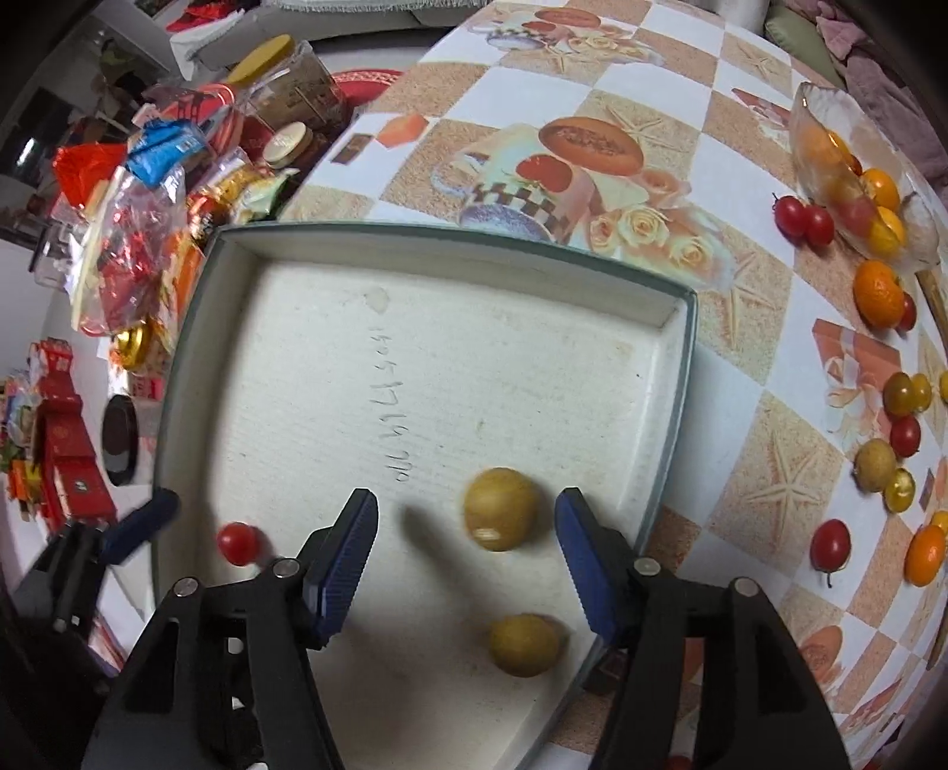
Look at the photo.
Does the brownish-green round fruit at pixel (502, 501) stretch wider than 5 cm? (yes/no)

no

please estimate depth for the brownish-green round fruit at pixel (502, 501)

12 cm

